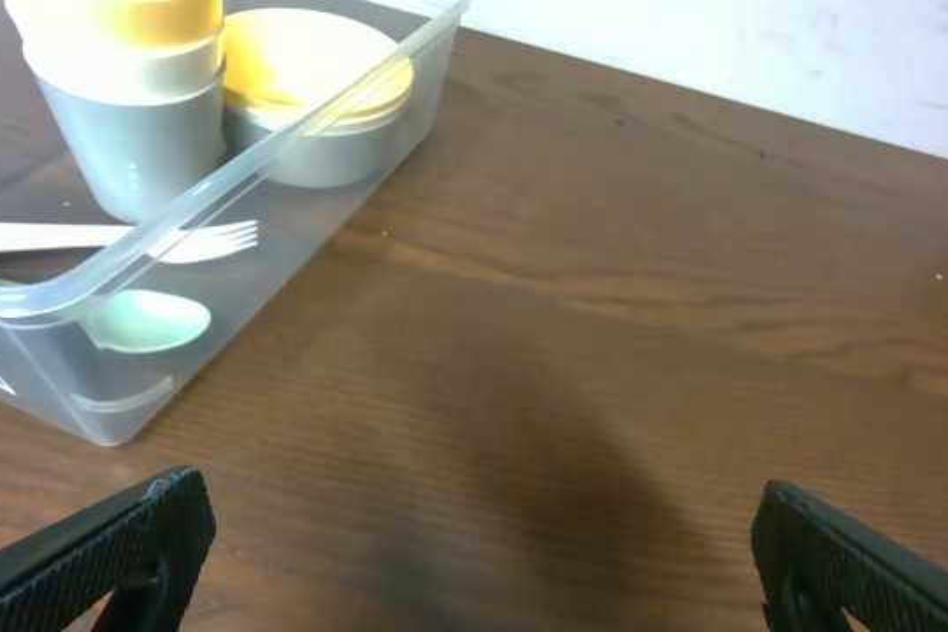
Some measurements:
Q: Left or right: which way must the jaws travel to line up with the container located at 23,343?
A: left
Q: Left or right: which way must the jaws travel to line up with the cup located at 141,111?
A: left
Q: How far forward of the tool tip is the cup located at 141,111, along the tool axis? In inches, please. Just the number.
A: 6.6
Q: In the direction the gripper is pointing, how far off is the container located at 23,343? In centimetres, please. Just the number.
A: 6.8
